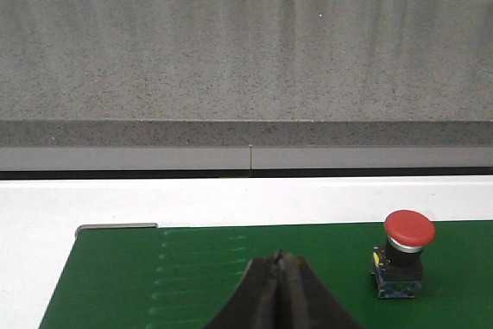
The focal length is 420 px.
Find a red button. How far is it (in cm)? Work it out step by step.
Location: (409, 228)
Opposite edges: (385, 228), (434, 228)
Apparent size = 434 − 385 = 49 px
Actual size ≈ 3.8 cm
Distance from the camera = focal length × actual size ÷ apparent size = 420 × 3.8 ÷ 49 = 32.6 cm
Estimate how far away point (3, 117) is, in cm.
52.5
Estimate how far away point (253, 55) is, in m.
0.70
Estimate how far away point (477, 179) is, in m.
0.61
